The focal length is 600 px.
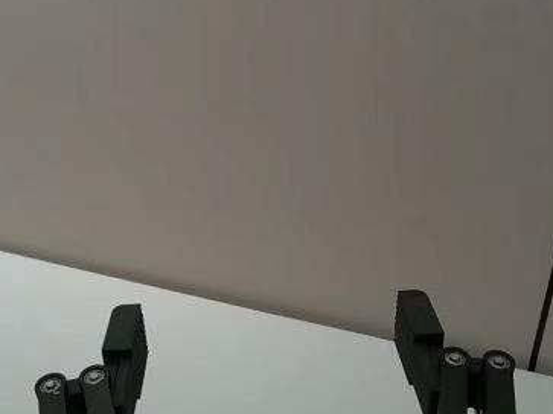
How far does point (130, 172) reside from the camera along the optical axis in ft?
1.564

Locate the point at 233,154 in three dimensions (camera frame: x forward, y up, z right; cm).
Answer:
(43.7, 3.9, -3.1)

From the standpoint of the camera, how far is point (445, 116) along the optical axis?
0.373m

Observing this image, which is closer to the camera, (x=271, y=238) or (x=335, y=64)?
(x=335, y=64)

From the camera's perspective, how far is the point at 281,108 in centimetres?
40.9

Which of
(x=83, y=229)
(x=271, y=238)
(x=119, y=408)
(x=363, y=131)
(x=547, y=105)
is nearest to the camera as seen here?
(x=119, y=408)

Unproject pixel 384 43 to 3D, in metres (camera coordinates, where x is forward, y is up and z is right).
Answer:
(0.367, 0.102, 0.067)

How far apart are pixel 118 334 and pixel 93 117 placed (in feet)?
1.139

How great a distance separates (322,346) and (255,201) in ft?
0.380

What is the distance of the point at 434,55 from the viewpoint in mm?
360

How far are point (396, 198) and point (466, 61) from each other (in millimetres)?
101

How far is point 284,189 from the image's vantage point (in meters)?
0.434

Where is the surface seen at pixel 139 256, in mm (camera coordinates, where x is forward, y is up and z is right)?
(509, -41, -116)

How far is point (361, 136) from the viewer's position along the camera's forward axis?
1.302ft

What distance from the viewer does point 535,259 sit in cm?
39.1

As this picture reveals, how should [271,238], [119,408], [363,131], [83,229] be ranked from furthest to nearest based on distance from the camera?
[83,229] > [271,238] > [363,131] > [119,408]

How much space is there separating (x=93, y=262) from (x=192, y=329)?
0.126 m

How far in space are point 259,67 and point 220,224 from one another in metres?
0.130

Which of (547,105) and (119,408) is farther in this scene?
(547,105)

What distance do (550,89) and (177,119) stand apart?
0.823 feet

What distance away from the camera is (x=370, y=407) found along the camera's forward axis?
0.397 meters

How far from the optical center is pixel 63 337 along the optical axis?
0.450m
